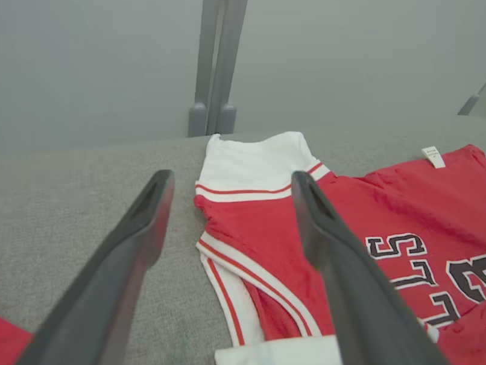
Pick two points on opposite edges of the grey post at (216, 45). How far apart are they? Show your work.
Real size ≈ 7.9 cm
Edge pixels: (199, 44), (237, 48)
Apparent size = √((237 − 199)² + (48 − 44)²) = 38 px
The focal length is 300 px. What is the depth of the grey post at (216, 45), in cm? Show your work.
Depth = focal length × real size / apparent size = 300 × 7.9 / 38 = 62.4 cm
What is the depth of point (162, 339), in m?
0.191
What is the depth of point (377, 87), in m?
0.819
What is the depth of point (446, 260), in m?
0.267
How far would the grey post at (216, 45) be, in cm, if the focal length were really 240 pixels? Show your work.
Depth = focal length × real size / apparent size = 240 × 7.9 / 38 = 49.9 cm
